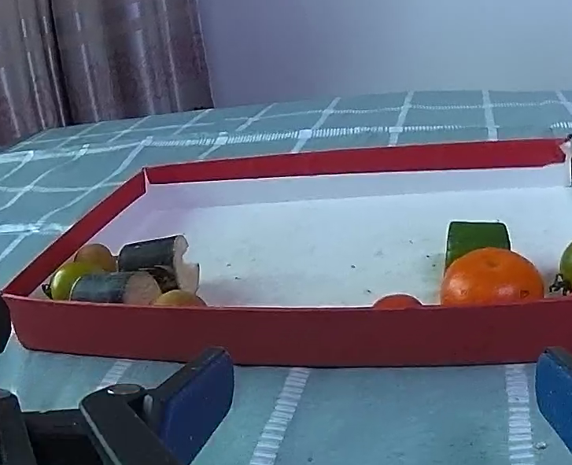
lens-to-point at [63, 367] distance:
11 in.
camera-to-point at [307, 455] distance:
8 in.
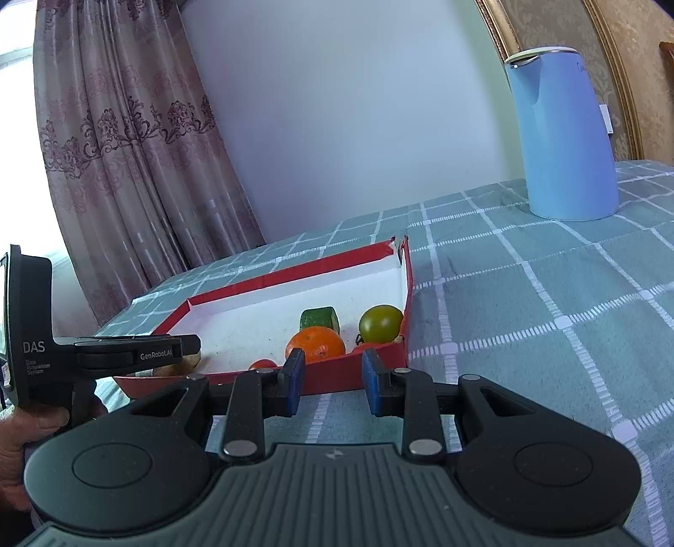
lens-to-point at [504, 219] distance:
16 in.
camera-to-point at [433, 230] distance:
17 in.
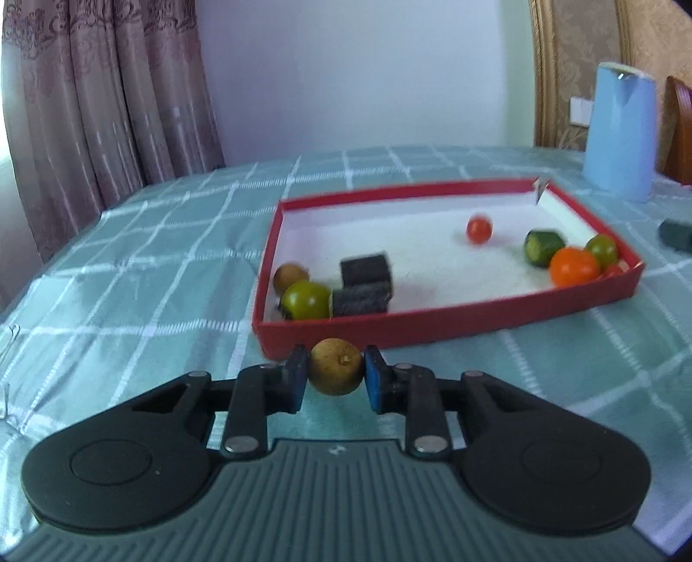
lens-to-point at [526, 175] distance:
18 in.
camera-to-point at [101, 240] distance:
16 in.
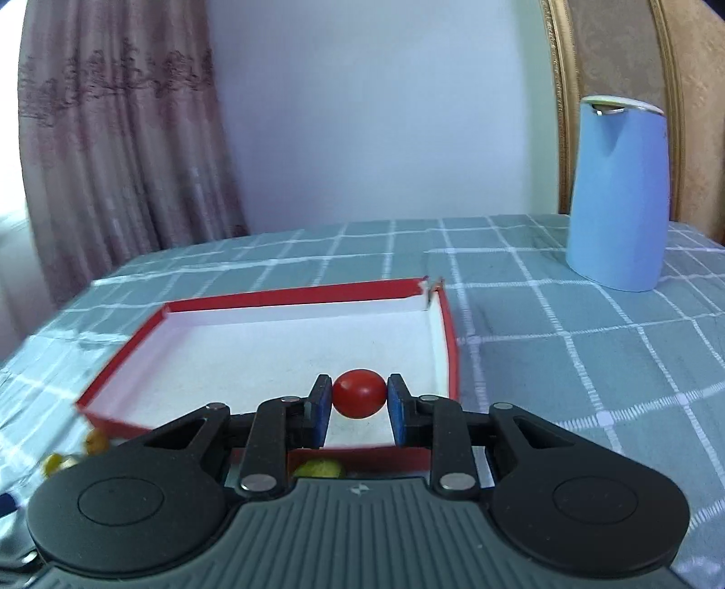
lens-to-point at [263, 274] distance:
19 in.
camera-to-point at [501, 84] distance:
31 in.
